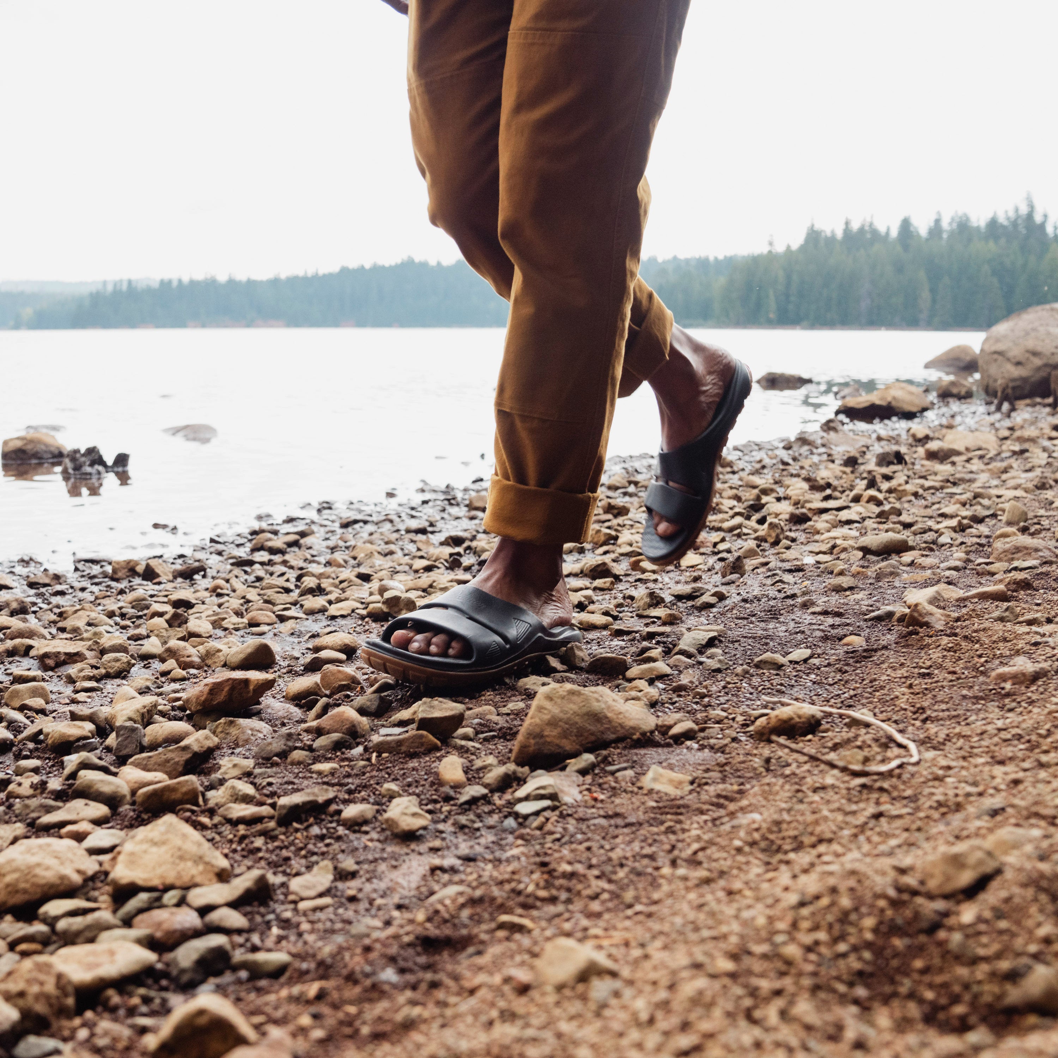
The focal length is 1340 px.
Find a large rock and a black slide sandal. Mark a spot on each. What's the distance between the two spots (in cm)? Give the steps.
Large rock: pixel (577, 723), depth ≈ 146.8 cm
Black slide sandal: pixel (474, 626), depth ≈ 168.1 cm
Offset across the image ≈ 15.1 cm
Depth offset = 168.1 - 146.8 = 21.3 cm
Straight-line distance = √(offset across the image² + depth offset²) = √(15.1² + 21.3²) = 26.1 cm
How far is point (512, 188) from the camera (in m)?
1.577
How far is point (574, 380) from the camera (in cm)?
162.9
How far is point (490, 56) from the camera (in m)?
1.655
